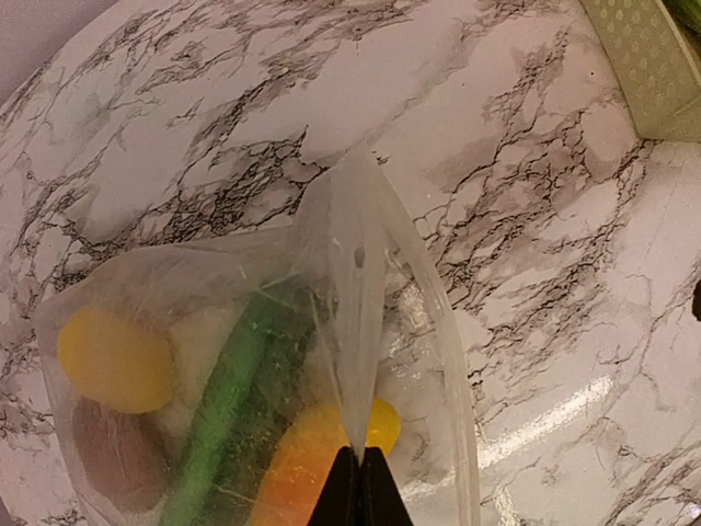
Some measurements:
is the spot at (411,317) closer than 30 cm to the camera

Yes.

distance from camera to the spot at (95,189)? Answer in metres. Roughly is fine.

About 0.24 m.

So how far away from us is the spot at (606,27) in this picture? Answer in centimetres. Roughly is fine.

About 20 cm.

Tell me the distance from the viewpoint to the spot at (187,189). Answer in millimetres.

About 235 mm.

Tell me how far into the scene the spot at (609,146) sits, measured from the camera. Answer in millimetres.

About 211 mm.

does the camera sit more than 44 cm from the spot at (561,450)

No.

